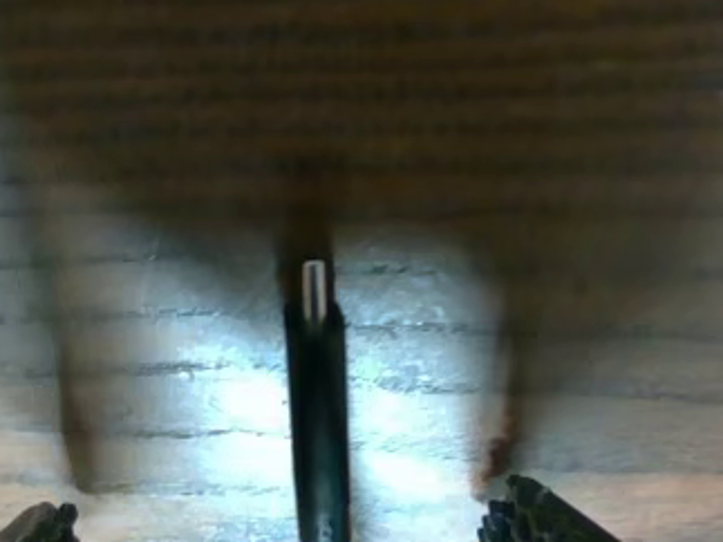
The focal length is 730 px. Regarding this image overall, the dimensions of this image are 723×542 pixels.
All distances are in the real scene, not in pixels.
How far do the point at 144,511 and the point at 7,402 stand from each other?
26 mm

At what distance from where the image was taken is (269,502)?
0.335 ft

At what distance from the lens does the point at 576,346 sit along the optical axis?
9.2 cm

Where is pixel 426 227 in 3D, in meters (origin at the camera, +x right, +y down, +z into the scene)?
(0.007, -0.005, 0.083)

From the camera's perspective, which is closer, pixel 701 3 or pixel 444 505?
pixel 701 3

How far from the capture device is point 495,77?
75 millimetres

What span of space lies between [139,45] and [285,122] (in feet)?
0.054

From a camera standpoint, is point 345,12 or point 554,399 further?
point 554,399

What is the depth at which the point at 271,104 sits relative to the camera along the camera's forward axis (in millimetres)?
75

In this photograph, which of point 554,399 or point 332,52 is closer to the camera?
point 332,52

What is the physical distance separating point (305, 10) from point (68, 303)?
0.144 ft

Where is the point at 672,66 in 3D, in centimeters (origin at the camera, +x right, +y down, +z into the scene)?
(3.0, -2.0, 7.6)

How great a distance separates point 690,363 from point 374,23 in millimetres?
56

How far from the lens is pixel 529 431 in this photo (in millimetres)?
98

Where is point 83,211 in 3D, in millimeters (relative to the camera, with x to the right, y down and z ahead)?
(-31, -7, 79)

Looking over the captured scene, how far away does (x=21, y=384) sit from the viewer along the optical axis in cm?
9.0

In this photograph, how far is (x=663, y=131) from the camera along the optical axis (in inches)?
3.12

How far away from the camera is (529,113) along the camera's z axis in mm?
78

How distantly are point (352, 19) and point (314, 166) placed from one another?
0.051 ft

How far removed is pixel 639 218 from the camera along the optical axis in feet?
0.276

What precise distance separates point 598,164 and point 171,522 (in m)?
0.075
